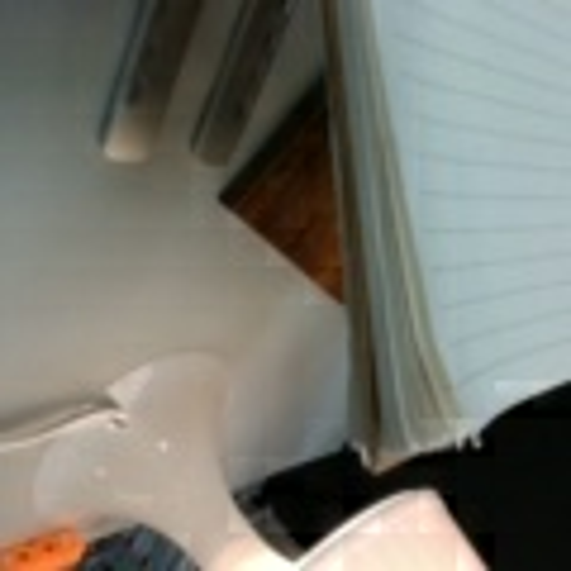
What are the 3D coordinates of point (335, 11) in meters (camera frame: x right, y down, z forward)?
(0.005, -0.059, 0.145)

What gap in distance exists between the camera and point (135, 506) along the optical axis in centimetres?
39.2

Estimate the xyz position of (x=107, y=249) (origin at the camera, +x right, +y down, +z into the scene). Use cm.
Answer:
(-8.7, -2.5, 31.2)

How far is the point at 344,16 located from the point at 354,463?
52.0cm

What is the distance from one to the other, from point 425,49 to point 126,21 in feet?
0.444

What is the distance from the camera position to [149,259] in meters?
0.332

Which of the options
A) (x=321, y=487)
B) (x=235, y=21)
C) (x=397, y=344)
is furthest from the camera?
(x=321, y=487)

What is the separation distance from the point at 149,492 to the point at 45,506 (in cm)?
5.4

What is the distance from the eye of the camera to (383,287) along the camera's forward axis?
142 millimetres

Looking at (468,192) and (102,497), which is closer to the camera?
(468,192)

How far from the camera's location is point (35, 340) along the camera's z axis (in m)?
0.316

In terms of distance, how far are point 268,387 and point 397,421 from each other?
0.349 metres

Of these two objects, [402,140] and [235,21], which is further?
[235,21]

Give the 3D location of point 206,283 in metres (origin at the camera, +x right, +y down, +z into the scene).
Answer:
(-0.052, -0.013, 0.368)

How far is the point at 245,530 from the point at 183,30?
0.781 ft

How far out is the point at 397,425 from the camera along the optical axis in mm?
143

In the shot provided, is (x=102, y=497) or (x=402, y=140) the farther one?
(x=102, y=497)

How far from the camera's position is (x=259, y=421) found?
0.511m

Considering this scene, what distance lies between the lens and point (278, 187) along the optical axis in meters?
0.339

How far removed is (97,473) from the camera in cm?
38.4

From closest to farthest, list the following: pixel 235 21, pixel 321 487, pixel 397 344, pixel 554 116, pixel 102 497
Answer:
pixel 397 344
pixel 554 116
pixel 235 21
pixel 102 497
pixel 321 487

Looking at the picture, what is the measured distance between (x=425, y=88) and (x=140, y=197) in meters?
0.180

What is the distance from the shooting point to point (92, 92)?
26.2 cm
